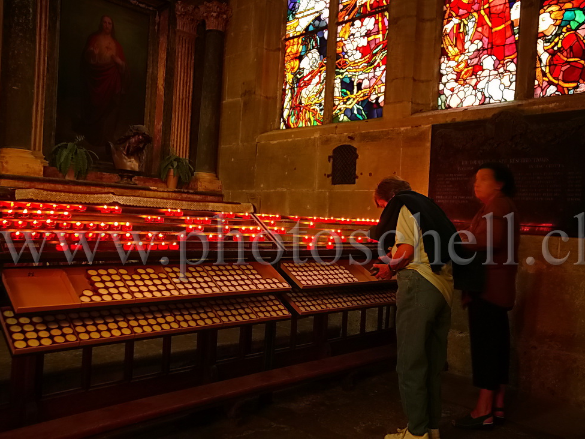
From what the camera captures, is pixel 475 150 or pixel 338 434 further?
pixel 475 150

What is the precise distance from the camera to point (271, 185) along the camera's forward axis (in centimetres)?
700

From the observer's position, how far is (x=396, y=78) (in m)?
5.56

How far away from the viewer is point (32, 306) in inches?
87.7

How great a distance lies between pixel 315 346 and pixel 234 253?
4.94ft

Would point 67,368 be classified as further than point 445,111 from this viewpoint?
No

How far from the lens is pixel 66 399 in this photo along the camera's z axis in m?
2.79

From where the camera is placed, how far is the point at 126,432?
9.57 ft

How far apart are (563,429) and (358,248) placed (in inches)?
79.9

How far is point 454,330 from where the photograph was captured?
182 inches

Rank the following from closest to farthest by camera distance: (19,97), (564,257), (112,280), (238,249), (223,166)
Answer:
(112,280) < (238,249) < (564,257) < (19,97) < (223,166)

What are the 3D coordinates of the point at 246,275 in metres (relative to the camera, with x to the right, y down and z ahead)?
(-0.32, 0.39, 3.28)

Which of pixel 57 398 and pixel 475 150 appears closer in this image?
pixel 57 398

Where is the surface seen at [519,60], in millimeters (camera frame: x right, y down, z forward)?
(2322, -1618, 4719)

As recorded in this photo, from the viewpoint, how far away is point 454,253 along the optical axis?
9.79 ft

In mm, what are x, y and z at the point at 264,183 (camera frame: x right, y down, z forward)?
(-431, -551, 7127)

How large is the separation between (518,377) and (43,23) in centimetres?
792

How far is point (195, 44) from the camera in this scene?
8.68 m

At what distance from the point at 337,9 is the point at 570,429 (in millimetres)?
5633

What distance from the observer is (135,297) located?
8.45 feet

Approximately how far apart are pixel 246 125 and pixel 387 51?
2.68m

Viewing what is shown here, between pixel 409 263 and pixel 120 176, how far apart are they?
599 cm

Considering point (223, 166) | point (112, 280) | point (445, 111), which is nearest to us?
point (112, 280)
